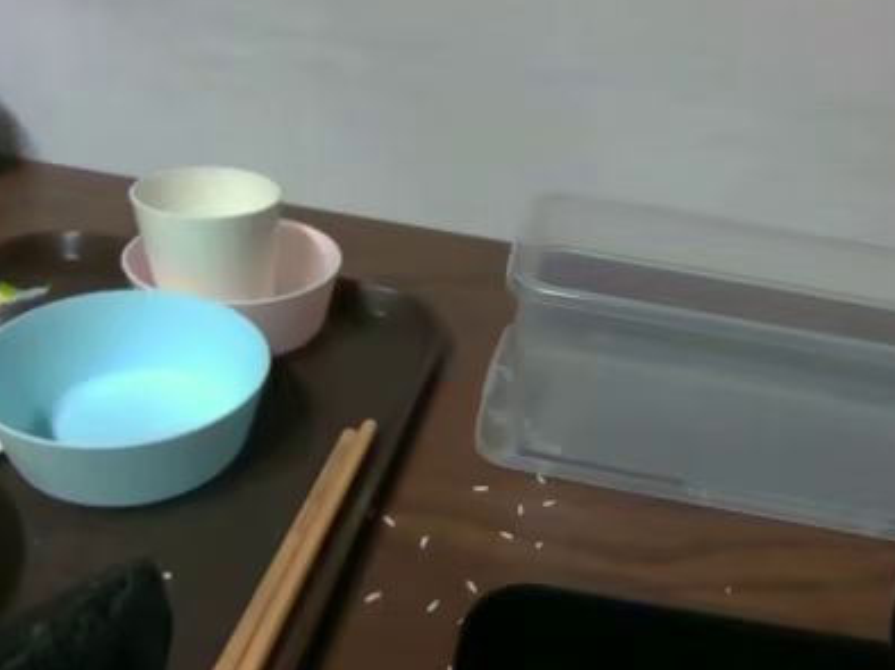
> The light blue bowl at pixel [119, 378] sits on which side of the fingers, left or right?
Looks like left.
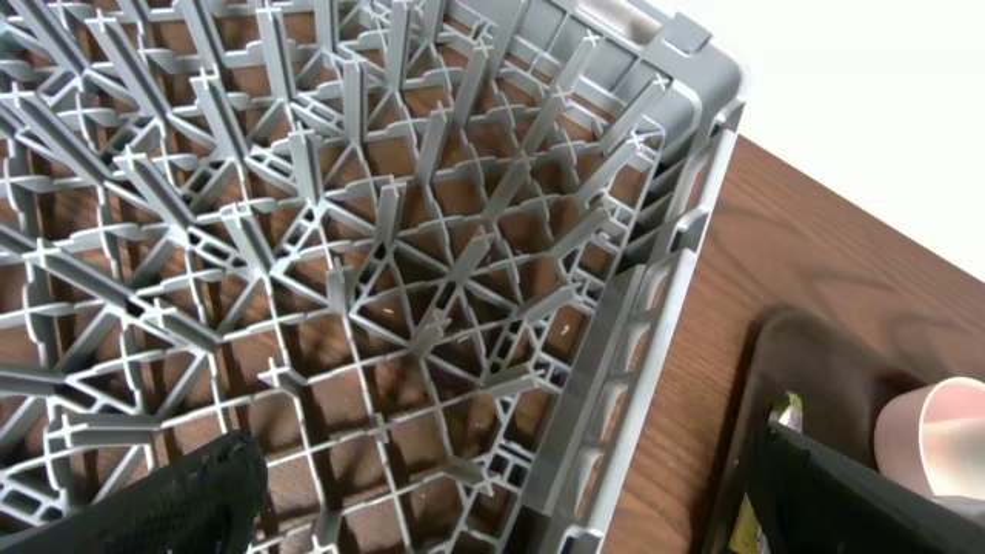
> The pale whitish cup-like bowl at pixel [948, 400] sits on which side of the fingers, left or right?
Looks like right.
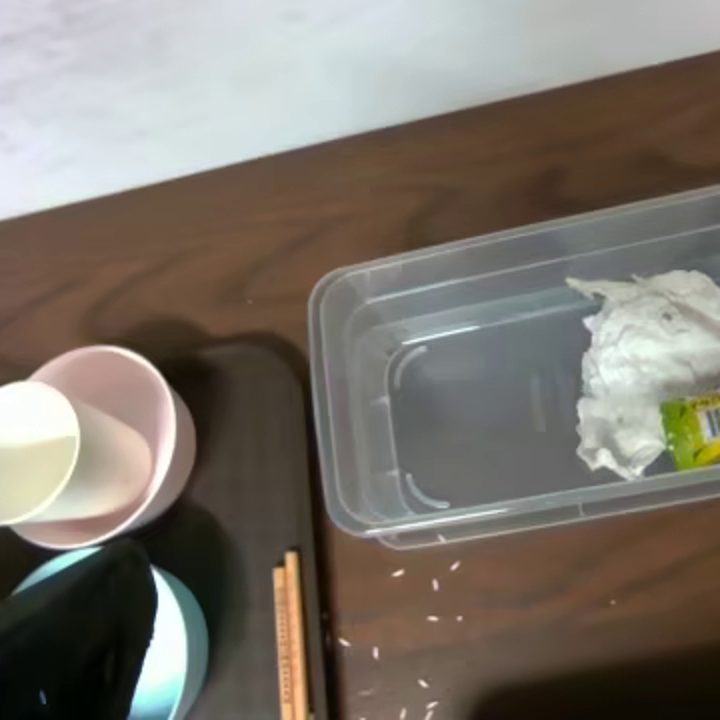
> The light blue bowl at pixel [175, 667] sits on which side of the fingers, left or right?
Looks like left.
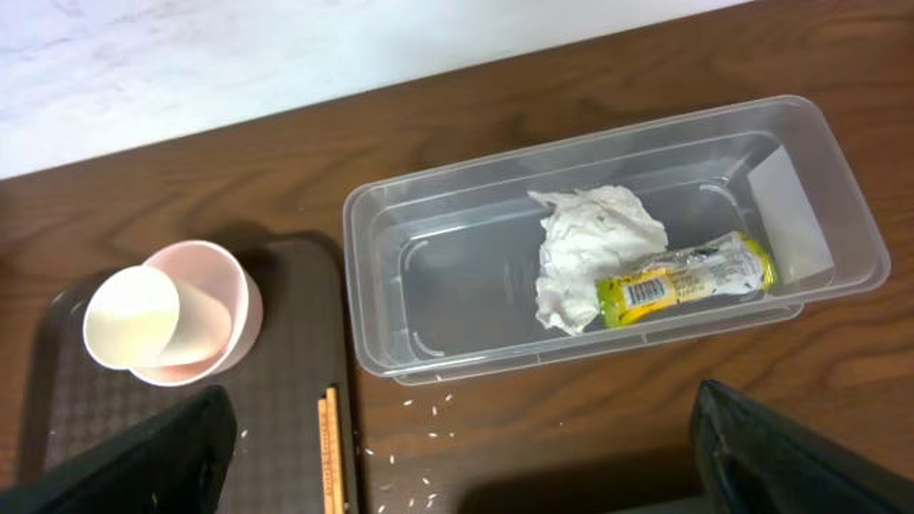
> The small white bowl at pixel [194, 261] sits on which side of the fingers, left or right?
Looks like left.
